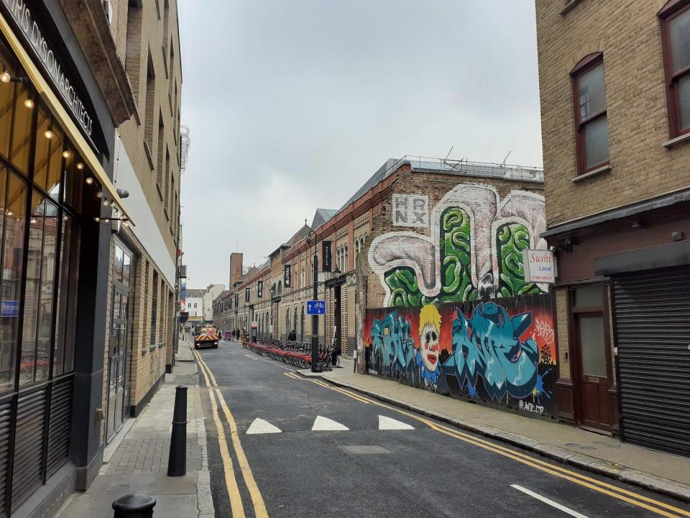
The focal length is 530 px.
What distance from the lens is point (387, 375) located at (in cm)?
2017

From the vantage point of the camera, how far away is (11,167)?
441 centimetres

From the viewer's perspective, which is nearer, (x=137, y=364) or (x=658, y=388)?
(x=658, y=388)

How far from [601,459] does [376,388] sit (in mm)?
9651

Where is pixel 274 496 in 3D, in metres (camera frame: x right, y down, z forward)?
(-0.84, 2.85, 6.34)

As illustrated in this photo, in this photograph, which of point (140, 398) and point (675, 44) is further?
point (140, 398)

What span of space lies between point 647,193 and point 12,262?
942 cm

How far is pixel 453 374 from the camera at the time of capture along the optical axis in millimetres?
15039

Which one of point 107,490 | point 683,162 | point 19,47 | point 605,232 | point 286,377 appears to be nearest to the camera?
point 19,47

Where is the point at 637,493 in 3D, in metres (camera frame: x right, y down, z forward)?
(3.65, 2.94, 6.59)

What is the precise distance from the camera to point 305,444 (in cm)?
918

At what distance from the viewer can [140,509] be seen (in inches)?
120

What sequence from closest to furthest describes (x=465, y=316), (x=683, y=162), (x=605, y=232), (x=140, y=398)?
(x=683, y=162), (x=605, y=232), (x=140, y=398), (x=465, y=316)

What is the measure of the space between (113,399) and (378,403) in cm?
753

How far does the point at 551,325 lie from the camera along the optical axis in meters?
11.4

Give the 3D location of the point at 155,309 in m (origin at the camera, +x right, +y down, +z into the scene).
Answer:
(-5.94, 1.59, 16.53)

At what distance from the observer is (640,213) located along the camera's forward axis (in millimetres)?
9016

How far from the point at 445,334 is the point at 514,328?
340cm

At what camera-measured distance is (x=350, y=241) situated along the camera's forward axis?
32375 mm

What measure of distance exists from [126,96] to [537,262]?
843cm

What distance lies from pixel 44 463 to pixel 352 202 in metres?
28.1

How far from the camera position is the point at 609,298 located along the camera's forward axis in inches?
393
